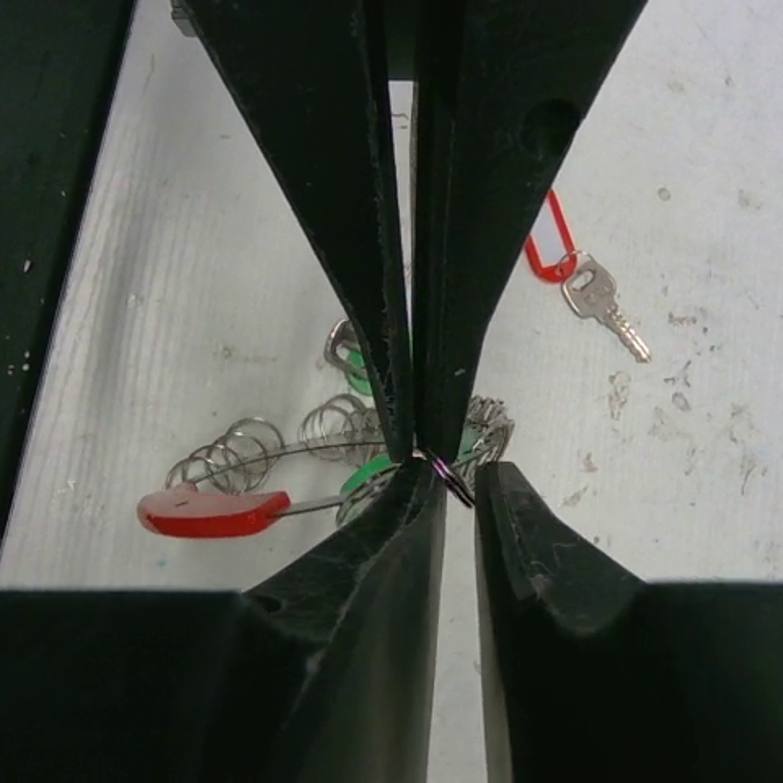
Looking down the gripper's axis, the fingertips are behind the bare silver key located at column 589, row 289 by 157 mm.
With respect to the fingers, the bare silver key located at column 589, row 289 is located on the right.
